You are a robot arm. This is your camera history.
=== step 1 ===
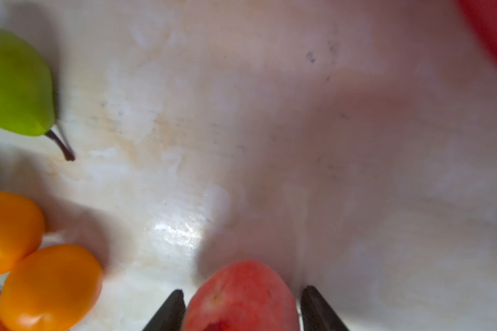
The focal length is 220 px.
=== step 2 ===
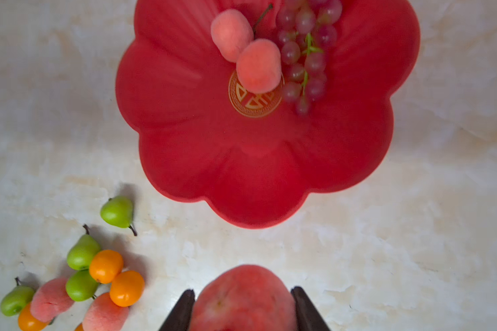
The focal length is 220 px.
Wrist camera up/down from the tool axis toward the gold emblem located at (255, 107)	up
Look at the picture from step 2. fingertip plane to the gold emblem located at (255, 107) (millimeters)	178
